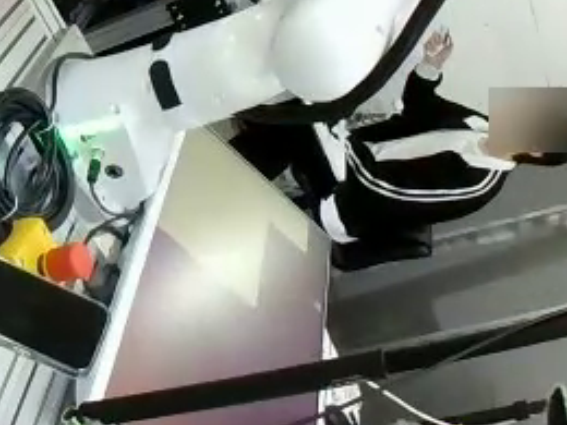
Tell me the distance from the viewpoint to pixel (439, 395). Answer: Looks like 8.9 ft.
What's the camera depth reading for pixel (463, 393)? Answer: About 8.9 ft from the camera.
How far does pixel (513, 282) lie from the point of view of this shot? Answer: It's roughly 11.1 ft from the lens.
Can you tell me whether pixel (25, 16) or pixel (472, 314) is closer to the camera? Answer: Pixel (25, 16) is nearer the lens.
hey which is further back, pixel (267, 417) or pixel (513, 249) Answer: It would be pixel (513, 249).
So how far is pixel (439, 395) from pixel (513, 282)? Answer: Close to 2.8 ft.
